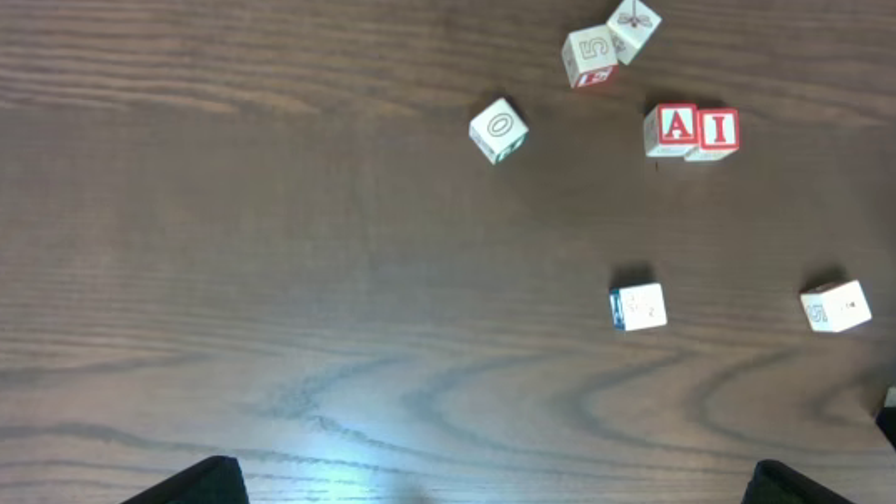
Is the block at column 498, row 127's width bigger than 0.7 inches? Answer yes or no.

yes

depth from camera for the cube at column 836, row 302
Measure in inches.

15.5

